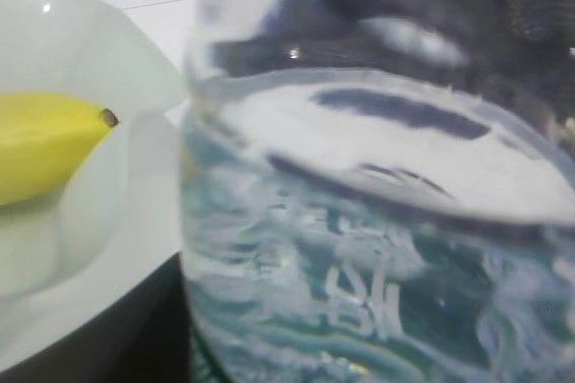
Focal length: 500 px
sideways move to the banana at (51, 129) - Left: 8.8 centimetres
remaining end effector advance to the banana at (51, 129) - 4.8 centimetres
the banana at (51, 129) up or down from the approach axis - Up
